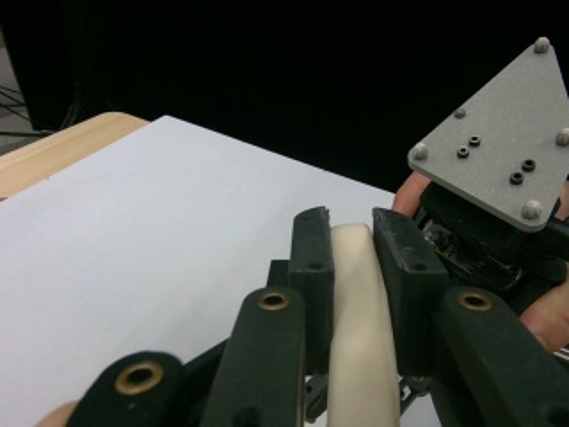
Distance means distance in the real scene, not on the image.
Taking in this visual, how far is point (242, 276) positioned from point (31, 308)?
161 mm

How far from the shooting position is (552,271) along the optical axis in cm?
15.5

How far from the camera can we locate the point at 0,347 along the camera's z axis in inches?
10.98

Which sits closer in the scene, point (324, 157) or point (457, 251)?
point (457, 251)

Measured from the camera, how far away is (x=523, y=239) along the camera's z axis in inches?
5.93

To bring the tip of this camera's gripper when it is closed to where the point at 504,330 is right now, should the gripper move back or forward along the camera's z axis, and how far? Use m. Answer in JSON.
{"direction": "back", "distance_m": 0.053}

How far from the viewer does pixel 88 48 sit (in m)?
1.211

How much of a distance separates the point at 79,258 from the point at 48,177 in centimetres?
16.3

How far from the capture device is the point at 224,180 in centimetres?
46.3

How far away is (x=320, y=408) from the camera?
17.0cm

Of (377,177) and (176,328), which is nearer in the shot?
(176,328)

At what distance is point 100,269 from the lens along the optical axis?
1.118ft

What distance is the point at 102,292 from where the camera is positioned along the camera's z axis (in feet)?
1.060

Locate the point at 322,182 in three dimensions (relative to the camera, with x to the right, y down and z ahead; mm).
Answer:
(49, -39, 487)

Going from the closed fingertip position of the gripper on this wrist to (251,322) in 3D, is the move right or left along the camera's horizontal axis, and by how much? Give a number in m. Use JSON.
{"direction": "left", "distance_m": 0.025}

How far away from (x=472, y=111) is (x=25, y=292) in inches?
13.28

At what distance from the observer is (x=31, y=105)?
1326 millimetres

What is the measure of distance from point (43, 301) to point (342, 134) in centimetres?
84.0

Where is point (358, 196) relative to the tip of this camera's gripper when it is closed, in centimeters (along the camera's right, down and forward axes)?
(7.3, -2.8, 36.0)

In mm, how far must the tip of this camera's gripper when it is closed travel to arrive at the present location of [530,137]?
89

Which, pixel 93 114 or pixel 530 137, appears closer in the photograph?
pixel 530 137

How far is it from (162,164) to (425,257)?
434 millimetres

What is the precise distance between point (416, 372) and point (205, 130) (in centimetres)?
51.0

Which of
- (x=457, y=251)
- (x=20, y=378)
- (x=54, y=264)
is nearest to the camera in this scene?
(x=457, y=251)

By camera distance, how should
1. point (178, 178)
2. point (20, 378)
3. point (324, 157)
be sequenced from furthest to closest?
1. point (324, 157)
2. point (178, 178)
3. point (20, 378)

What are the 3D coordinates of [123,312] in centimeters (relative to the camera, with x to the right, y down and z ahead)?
(-12.4, 7.7, 31.1)

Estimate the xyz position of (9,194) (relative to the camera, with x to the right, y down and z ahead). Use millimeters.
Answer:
(-286, -20, 427)
